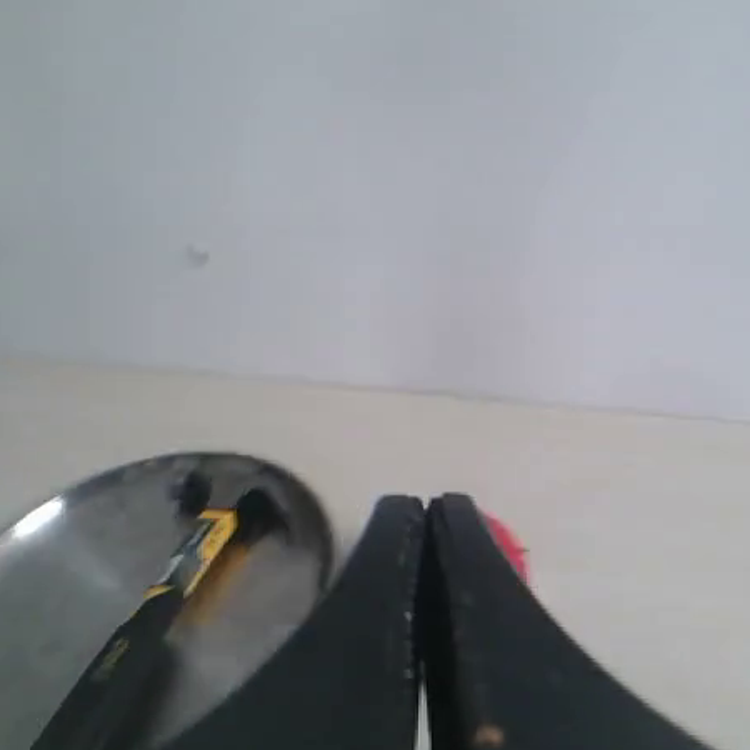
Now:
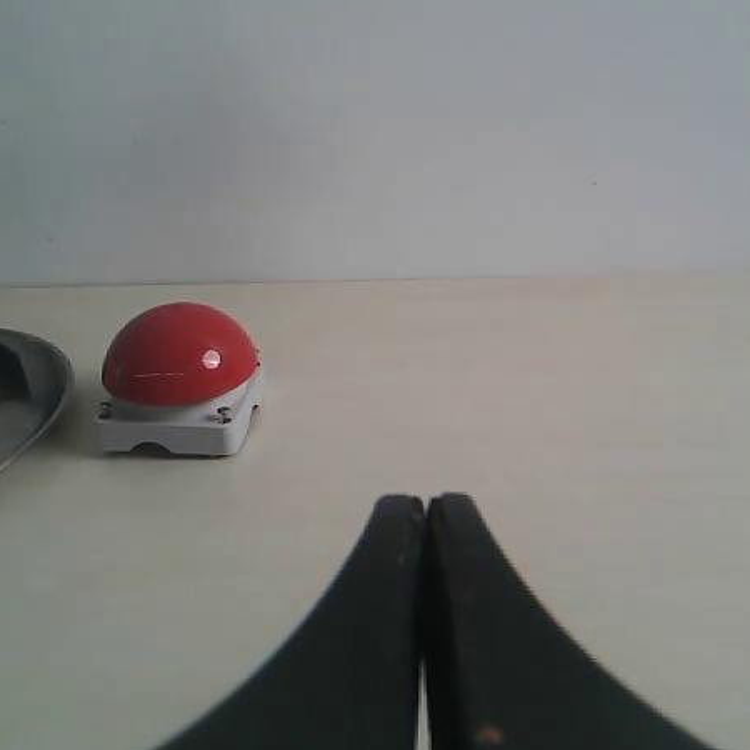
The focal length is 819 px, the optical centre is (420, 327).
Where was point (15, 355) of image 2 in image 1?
[283, 513]
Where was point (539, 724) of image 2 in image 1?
on the gripper
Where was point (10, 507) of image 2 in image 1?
hidden
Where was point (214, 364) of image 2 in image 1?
hidden
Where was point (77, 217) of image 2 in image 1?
[337, 335]
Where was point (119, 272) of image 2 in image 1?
[373, 386]
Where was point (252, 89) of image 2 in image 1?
[530, 233]
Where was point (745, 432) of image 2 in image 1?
out of view
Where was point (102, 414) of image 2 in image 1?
hidden
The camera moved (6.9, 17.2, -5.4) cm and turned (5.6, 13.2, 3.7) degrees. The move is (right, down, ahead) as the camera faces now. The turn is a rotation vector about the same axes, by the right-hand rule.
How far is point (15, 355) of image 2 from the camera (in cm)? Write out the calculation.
Same point in image 1: (283, 513)
Lens distortion: small
With the camera's turn undone = (283, 513) rotated by (-5.6, -13.2, -3.7) degrees = (87, 632)
Parallax in y = 632 - 355 = 277 px
Pixels from centre = 632 - 327 = 305 px
Depth = (focal length * move down - pixels from centre * move ahead) / parallax = (819 * 17.2 - 305 * (-5.4)) / 277 = (14086.8 - (-1647)) / 277 = 15733.8 / 277 = 56.8 cm
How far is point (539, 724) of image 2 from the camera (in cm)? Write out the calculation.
Same point in image 1: it moves with the camera, so can't triangulate
Depth by eye ≈ 6.5 cm
